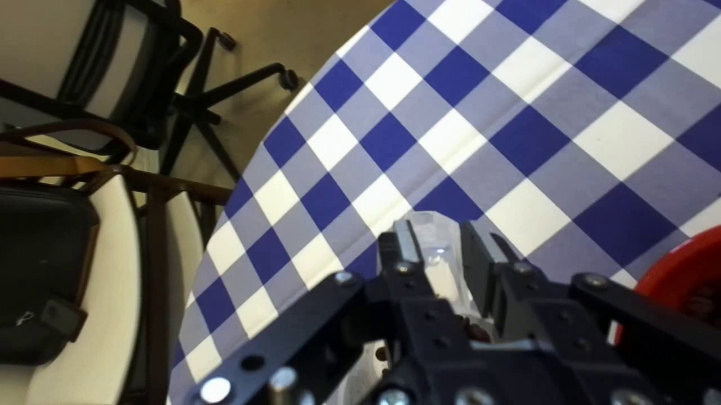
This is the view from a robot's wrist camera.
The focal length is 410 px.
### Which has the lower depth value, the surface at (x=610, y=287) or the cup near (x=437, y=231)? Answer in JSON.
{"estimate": "surface at (x=610, y=287)"}

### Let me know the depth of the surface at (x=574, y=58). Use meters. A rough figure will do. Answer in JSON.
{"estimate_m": 0.31}

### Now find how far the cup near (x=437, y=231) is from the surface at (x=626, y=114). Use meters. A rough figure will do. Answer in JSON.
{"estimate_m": 0.19}

